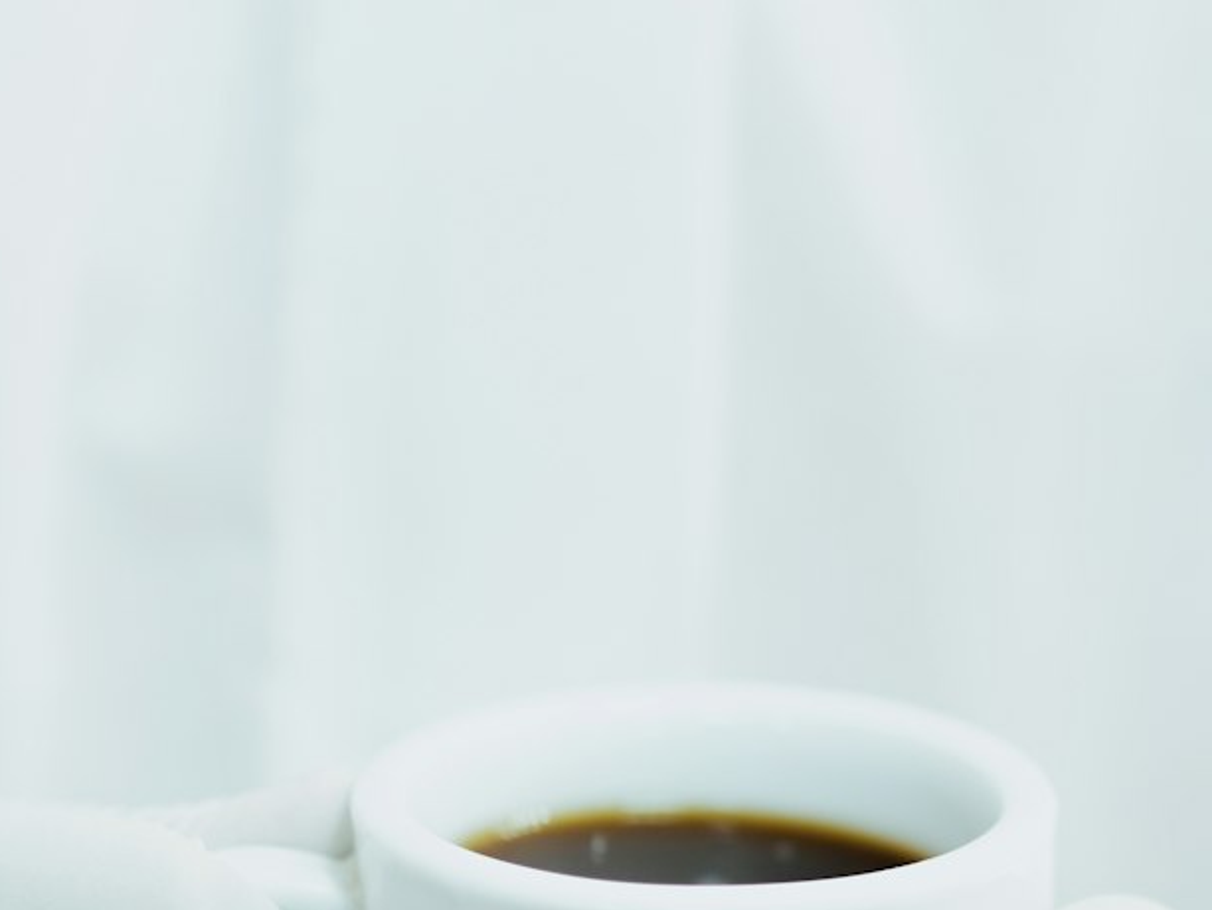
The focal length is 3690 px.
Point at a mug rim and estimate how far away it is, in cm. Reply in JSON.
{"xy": [691, 899], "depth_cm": 40.0}
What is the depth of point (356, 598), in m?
0.530
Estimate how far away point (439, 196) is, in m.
0.518
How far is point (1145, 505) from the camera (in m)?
0.583
